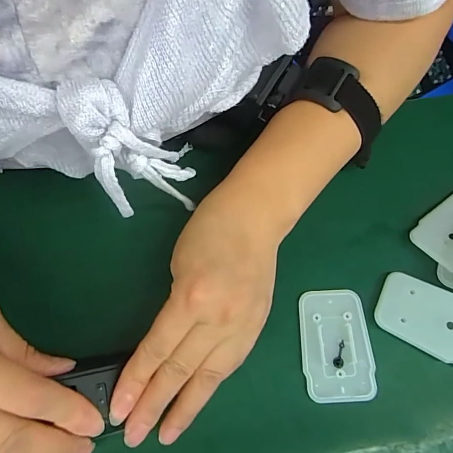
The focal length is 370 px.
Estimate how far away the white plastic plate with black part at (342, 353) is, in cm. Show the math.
Endpoints: (333, 289), (341, 402)
Physical size ≈ 7.4 cm
Size in pixels = sqrt((341 - 333)^2 + (402 - 289)^2) = 113 px
Distance from the camera = focal length * physical size / size in pixels = 370 * 7.4 / 113 = 24.2 cm
